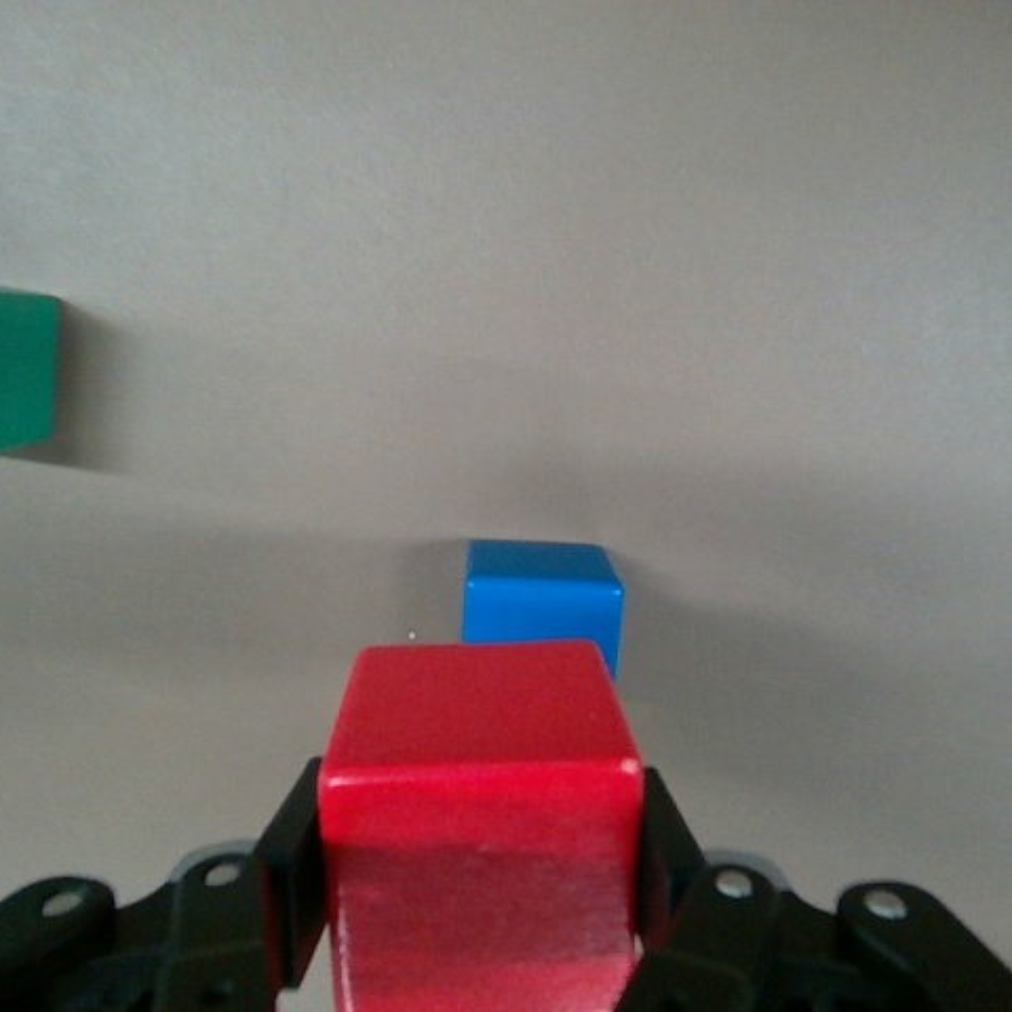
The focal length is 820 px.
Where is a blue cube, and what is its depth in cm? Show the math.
Pixel: (542, 597)
Opposite edges: (462, 599), (622, 612)
Span in the image = sqrt((622 - 462)^2 + (612 - 599)^2) = 161 px
Actual span ≈ 5.0 cm
Distance = focal length * actual span / span in the image = 820 * 5.0 / 161 = 25.5 cm
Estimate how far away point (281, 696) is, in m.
0.307
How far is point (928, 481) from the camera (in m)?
0.302
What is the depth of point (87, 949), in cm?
10.5
